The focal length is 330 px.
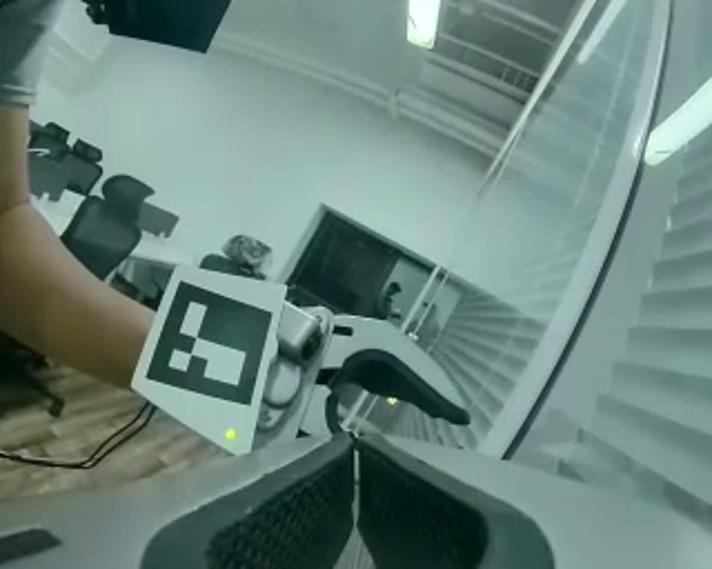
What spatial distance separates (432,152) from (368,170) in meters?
0.672

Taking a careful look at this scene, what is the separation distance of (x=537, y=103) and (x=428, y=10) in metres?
0.960

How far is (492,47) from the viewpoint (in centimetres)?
213.2

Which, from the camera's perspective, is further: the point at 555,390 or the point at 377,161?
the point at 377,161

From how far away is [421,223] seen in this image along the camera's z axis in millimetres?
3200

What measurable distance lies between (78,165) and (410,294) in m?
3.905

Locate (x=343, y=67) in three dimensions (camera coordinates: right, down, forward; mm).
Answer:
(-135, -2336, 3226)

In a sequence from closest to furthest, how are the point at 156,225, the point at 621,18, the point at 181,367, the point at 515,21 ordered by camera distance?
the point at 181,367, the point at 621,18, the point at 515,21, the point at 156,225

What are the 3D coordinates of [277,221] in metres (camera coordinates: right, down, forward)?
(-0.801, -0.641, 3.311)

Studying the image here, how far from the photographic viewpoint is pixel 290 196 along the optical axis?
10.851 ft

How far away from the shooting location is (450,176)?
3144 mm

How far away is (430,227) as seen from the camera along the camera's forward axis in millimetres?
3190

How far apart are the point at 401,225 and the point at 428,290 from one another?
744mm

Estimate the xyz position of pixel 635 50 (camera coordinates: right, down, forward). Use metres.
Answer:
(0.440, -0.367, 0.366)

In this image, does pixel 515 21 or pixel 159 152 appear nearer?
pixel 515 21

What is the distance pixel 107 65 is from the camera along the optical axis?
3.519 metres

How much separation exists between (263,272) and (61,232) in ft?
4.421

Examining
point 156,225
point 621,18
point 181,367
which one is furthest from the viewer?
point 156,225

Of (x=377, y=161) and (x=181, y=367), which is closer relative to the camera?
(x=181, y=367)

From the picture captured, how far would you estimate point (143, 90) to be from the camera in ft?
11.346

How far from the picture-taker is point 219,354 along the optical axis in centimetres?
16.6

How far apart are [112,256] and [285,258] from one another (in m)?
1.925

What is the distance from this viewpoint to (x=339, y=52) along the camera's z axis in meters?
3.208
